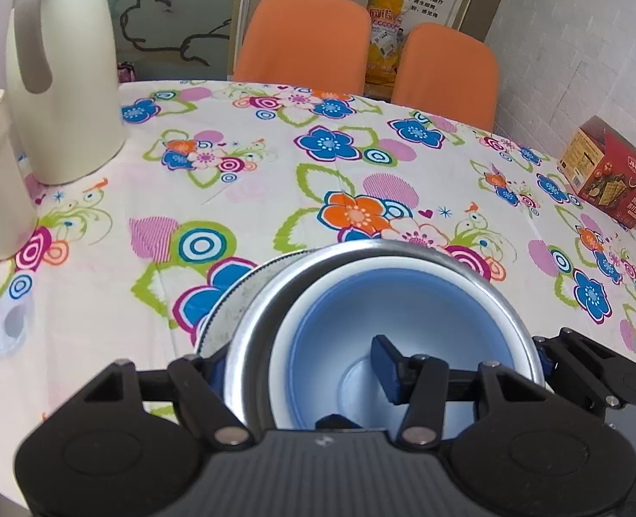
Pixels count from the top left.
Operator: Tell me the distance between the camera and the spot at 531,385. In mm, please. Reply in plain English.
Robot: I'd say 73 millimetres.
Operator: Work out how far the spot at 512,283 is from the camera's viewpoint. In mm, please. Reply in plain English.
Robot: 284 millimetres.
Operator: How far away from the viewer does the spot at 235,42 sit? In mm, please. Reply in plain English.
Robot: The camera is 1106 millimetres from the spot at 235,42.
Operator: What distance is the spot at 484,334 from the camera at? In mm, please. Reply in plain English.
Robot: Its depth is about 135 millimetres.
Operator: Tell me the distance between the camera and the spot at 391,24. In mm, please. Reply in plain English.
Robot: Roughly 1011 millimetres from the viewpoint.
Operator: Is the spot at 201,53 more remote from the camera than the spot at 499,222?
Robot: Yes
